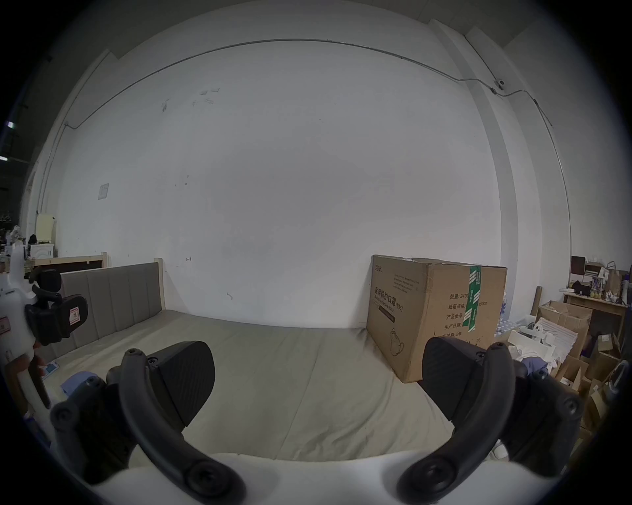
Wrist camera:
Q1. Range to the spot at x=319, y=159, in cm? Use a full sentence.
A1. The spot at x=319, y=159 has a depth from the camera of 114.1 cm.

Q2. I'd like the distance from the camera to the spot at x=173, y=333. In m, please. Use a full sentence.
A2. Relative to the camera, the spot at x=173, y=333 sits at a depth of 0.778 m.

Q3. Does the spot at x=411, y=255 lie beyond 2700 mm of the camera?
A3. No.

